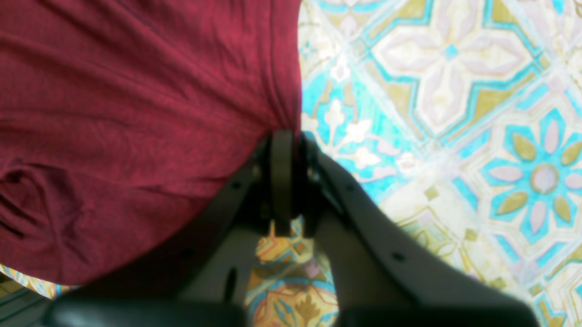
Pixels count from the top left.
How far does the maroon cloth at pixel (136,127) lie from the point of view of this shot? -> roughly 155 mm
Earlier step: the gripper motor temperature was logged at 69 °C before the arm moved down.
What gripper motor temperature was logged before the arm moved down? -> The gripper motor temperature was logged at 69 °C.
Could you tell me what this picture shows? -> A dark gripper is at the edge of a crumpled dark red cloth lying on a surface with a colorful floral, tile-like pattern.
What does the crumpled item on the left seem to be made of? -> It seems to be made of soft woven fabric.
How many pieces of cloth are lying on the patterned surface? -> There is one piece of cloth.
